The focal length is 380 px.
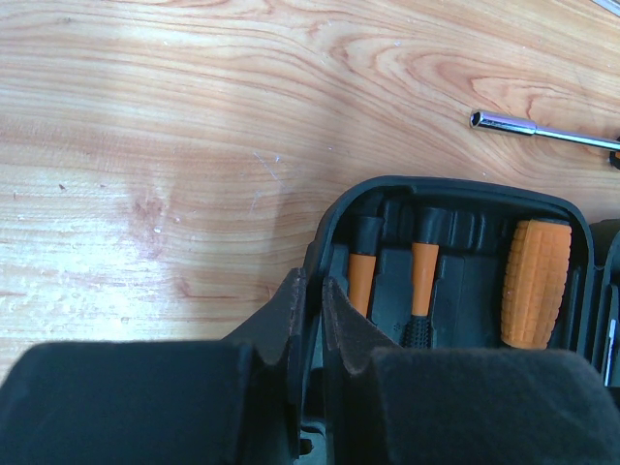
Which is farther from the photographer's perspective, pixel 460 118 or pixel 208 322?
pixel 460 118

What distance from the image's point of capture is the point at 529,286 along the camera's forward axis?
0.176m

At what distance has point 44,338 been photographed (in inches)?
5.73

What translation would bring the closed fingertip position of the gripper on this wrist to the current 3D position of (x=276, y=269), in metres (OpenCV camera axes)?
(-0.017, -0.003, 0.022)

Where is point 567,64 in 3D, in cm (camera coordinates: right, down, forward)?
(14.4, -9.8, 21.4)

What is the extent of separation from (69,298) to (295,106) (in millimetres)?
123

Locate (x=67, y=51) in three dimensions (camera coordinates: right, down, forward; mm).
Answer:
(-94, -70, 142)

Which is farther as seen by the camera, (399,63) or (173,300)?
(399,63)

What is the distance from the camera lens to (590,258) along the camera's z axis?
0.592 ft

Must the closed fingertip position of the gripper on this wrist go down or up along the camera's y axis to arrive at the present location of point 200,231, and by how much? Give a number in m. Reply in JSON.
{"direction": "up", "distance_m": 0.021}

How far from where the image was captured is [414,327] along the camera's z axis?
16.5cm

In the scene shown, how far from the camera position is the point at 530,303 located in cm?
17.6

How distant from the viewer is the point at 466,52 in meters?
0.194

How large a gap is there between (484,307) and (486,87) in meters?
0.115

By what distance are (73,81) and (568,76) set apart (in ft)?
0.822

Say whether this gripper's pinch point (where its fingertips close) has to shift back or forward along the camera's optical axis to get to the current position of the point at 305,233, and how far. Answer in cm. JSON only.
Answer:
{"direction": "forward", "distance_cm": 2.5}

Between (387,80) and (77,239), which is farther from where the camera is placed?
(387,80)

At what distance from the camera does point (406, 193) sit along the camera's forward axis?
158 mm

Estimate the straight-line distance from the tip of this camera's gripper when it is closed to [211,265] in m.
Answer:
0.046

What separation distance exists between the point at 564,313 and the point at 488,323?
3.9 cm

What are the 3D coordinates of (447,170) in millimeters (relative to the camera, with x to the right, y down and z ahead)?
(68, -34, 195)

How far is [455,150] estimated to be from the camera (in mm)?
195

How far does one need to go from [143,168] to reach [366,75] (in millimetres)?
109

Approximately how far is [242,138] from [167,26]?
53 millimetres

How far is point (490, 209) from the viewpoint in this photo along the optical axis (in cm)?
17.2
